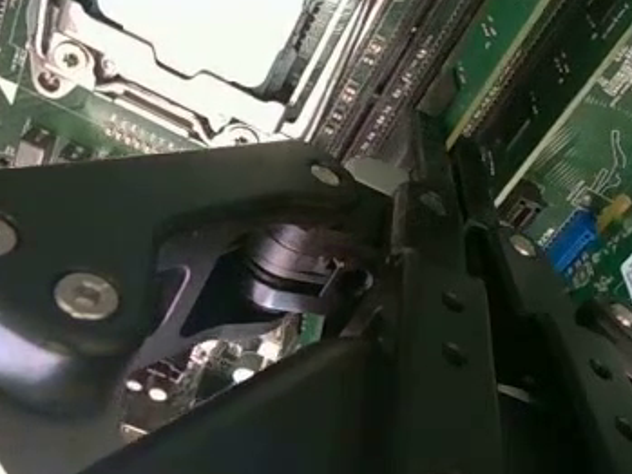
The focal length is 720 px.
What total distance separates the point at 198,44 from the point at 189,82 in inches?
0.43

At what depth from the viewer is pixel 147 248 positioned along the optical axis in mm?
87

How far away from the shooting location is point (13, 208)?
8.3 cm

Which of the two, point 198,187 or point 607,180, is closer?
point 198,187

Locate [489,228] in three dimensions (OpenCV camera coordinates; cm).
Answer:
(3.2, -0.2, 13.1)

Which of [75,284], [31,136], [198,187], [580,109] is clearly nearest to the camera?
[75,284]

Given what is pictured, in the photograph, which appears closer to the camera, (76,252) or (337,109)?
(76,252)

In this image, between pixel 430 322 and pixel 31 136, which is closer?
pixel 430 322

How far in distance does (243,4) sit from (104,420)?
0.112 metres

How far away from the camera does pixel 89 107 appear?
19.3 cm

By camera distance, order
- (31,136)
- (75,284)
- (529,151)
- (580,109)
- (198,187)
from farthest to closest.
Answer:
(31,136) → (580,109) → (529,151) → (198,187) → (75,284)

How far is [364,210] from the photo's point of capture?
0.126 metres

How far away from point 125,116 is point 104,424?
0.129 meters

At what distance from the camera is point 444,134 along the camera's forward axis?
0.159 m

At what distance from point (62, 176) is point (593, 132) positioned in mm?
134

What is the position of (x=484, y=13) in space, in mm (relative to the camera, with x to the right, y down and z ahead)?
(39, -52, 160)

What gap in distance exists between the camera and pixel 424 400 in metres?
0.077

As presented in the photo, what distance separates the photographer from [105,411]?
7.9cm

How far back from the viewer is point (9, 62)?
0.618ft

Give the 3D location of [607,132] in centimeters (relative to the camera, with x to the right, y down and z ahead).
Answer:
(7.4, -2.7, 17.6)

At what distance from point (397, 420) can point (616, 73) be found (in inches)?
5.06

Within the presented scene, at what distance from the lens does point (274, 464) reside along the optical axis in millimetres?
72

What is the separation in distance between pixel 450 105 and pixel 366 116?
26mm
